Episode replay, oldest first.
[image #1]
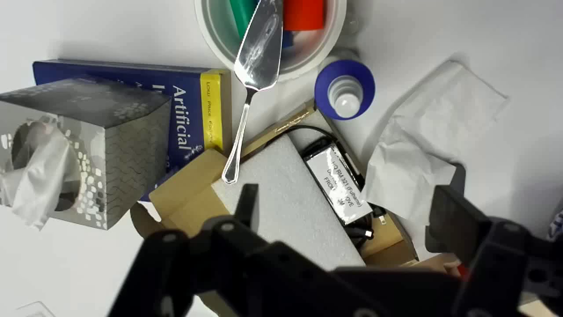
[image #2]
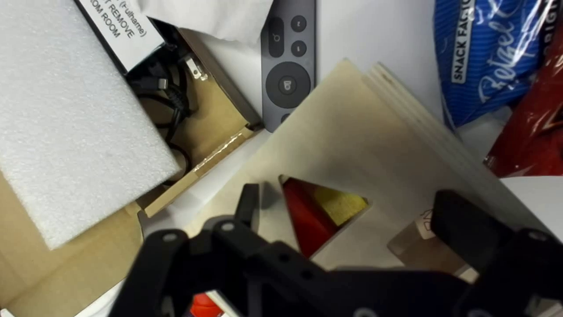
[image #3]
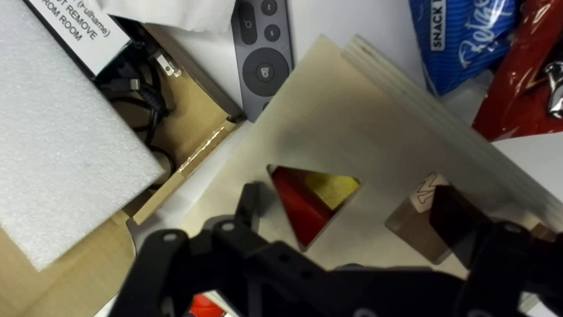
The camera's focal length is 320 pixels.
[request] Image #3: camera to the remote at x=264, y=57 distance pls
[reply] approximately 26.8 centimeters
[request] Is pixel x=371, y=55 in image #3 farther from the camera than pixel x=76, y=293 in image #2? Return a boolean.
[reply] false
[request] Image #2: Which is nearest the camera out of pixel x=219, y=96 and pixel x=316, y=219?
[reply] pixel x=316, y=219
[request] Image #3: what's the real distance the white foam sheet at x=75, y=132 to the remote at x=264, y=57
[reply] approximately 15.7 centimeters
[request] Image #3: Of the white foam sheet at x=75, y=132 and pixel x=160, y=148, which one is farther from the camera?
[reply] pixel x=160, y=148
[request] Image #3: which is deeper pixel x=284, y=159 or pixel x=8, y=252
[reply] pixel x=8, y=252
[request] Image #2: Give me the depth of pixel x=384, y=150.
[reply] approximately 14.6 centimeters
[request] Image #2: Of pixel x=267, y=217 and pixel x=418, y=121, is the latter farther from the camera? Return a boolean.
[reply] false
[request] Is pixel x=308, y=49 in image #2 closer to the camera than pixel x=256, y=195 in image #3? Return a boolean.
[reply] false
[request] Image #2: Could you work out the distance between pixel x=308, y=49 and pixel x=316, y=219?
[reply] approximately 16.0 centimeters
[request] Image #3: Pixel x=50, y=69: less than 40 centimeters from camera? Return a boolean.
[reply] true
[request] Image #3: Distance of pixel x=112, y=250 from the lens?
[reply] approximately 26.3 centimeters
